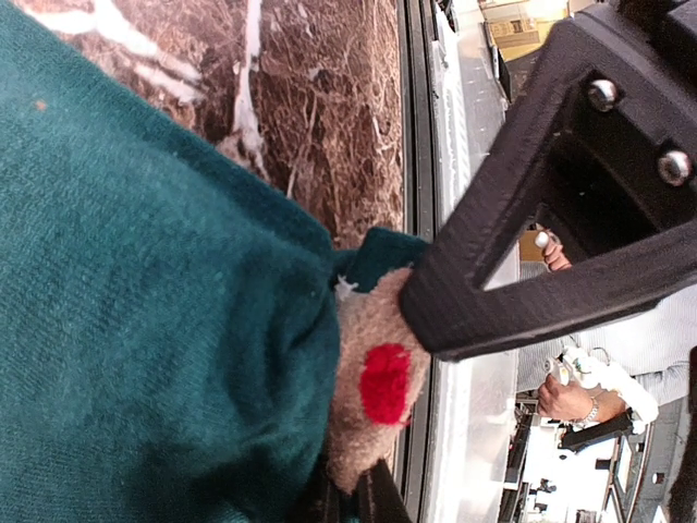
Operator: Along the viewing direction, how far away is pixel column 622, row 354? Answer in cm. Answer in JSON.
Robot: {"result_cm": 65.5}
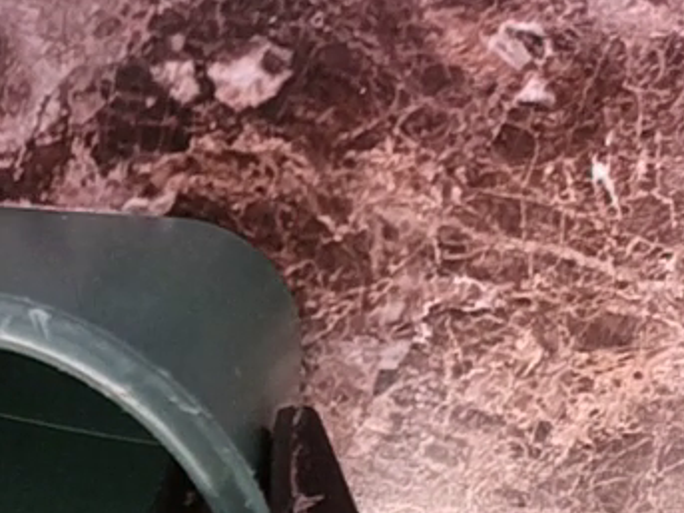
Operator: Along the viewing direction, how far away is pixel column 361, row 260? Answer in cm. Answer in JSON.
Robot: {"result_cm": 14.0}
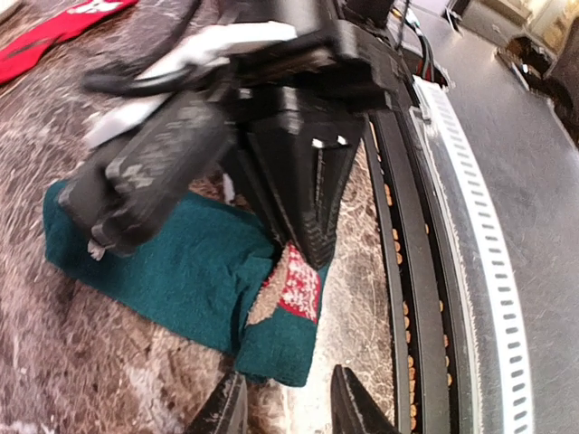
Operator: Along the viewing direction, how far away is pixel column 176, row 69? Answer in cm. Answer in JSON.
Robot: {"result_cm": 7.3}
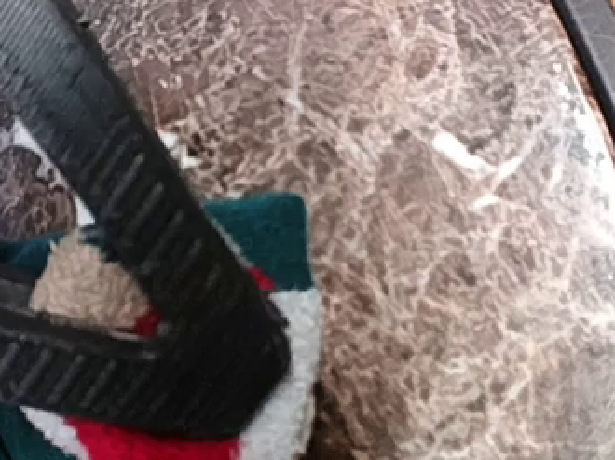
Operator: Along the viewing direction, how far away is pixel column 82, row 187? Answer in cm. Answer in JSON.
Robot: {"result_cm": 6.2}
